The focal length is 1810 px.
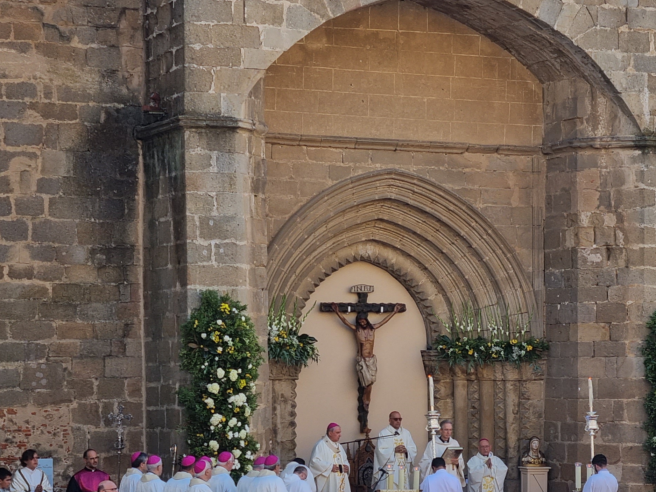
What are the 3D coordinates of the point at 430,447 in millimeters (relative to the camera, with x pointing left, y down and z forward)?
(-1126, 2226, 19922)

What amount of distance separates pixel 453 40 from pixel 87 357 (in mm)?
5734

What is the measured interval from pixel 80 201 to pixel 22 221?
63cm

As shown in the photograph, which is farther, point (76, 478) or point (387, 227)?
point (387, 227)

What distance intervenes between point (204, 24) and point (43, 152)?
7.37 feet

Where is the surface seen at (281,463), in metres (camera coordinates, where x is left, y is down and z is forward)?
(0.53, 2.45, 20.43)

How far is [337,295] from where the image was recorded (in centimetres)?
2142

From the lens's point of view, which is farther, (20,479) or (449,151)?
(449,151)

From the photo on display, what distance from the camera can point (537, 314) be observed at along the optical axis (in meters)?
21.1

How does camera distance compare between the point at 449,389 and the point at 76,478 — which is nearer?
the point at 76,478

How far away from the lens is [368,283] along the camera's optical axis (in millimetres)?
21548

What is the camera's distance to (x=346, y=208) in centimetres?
2086

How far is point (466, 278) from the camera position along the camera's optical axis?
2136 cm

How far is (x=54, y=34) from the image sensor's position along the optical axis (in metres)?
19.2

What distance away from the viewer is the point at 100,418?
1914 centimetres

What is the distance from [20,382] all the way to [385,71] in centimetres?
552

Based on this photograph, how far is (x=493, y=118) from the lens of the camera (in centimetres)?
2125

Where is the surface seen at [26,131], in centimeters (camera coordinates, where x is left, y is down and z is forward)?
(312, -118, 1899)

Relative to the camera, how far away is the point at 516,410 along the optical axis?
2101 cm

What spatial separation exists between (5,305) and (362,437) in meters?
4.64

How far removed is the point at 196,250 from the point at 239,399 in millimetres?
1551
